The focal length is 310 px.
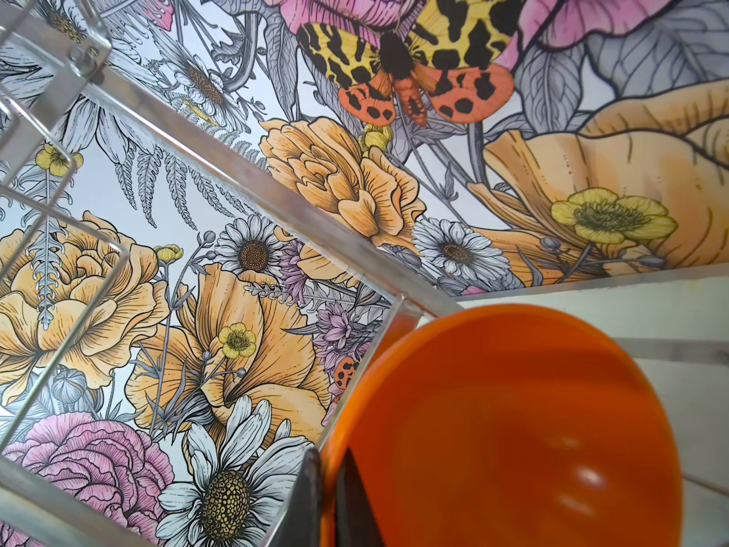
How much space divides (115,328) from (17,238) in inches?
8.23

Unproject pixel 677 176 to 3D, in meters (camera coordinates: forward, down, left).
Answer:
(0.190, -0.048, -0.166)

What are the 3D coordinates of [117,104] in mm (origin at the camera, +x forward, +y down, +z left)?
(133, -73, 115)

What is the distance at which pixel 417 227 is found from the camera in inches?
15.53

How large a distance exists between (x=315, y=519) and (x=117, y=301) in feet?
1.88

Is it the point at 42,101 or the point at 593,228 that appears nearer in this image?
the point at 42,101

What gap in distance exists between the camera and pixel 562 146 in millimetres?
208

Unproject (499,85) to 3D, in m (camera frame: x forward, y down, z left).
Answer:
(0.194, -0.101, -0.076)

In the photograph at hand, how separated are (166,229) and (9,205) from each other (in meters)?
0.24

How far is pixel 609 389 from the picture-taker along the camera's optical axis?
0.361ft

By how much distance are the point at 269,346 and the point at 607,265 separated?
458 millimetres

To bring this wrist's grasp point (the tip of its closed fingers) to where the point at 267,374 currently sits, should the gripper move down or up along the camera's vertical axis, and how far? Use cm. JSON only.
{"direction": "down", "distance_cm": 11.1}

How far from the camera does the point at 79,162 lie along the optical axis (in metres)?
0.48

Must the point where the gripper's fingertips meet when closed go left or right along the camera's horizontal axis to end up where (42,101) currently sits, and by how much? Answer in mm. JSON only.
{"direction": "left", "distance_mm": 125}

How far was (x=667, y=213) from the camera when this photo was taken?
0.21 m

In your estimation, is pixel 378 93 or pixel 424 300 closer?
pixel 424 300

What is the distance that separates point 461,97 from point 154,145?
0.54m

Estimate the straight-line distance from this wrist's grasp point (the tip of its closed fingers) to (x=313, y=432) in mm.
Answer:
484

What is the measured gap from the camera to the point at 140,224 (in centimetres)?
48.9

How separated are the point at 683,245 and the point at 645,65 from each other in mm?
127

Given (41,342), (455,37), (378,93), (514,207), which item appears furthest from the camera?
(41,342)

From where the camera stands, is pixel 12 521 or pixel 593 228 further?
pixel 593 228

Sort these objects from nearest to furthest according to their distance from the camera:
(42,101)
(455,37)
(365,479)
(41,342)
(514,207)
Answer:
(365,479) → (42,101) → (455,37) → (514,207) → (41,342)

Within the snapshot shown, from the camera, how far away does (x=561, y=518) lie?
11.6 centimetres

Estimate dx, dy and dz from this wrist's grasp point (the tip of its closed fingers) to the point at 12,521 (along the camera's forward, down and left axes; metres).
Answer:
(0.013, 0.040, 0.132)

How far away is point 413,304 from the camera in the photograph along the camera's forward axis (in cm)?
14.4

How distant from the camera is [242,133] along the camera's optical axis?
421 mm
